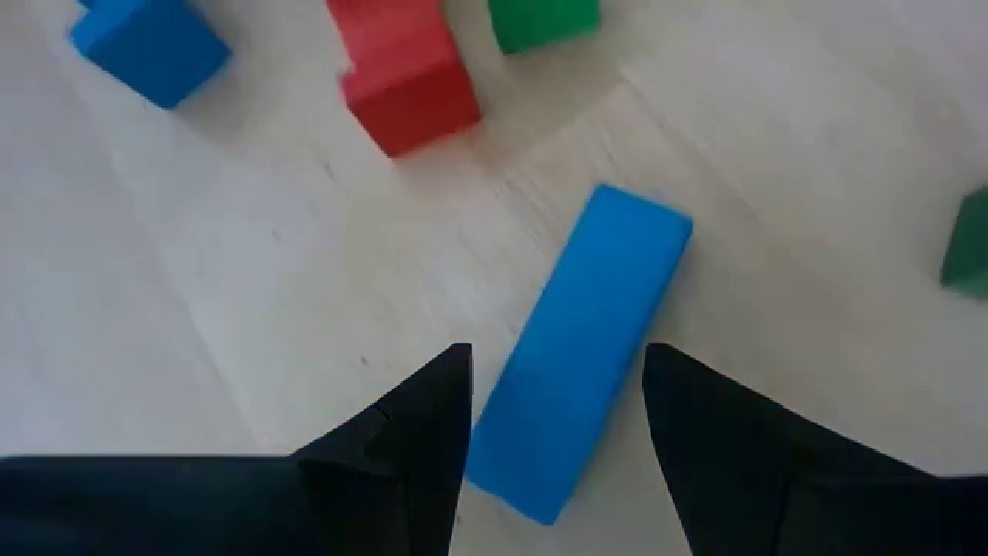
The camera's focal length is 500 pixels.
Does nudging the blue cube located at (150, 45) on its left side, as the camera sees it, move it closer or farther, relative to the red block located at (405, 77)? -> closer
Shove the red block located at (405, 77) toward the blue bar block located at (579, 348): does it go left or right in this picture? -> right
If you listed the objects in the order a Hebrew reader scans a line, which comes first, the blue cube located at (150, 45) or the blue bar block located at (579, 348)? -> the blue bar block
